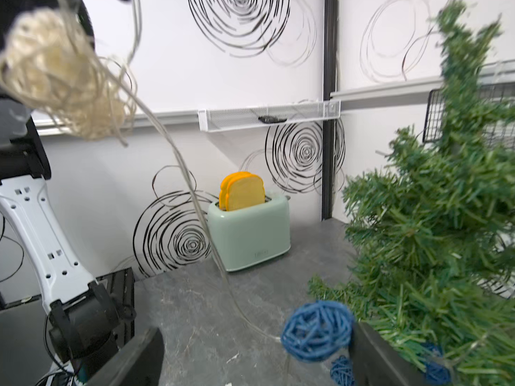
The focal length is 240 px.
The distance separating the blue ball located at (x=308, y=344) from the fingertips is 2.0 cm.
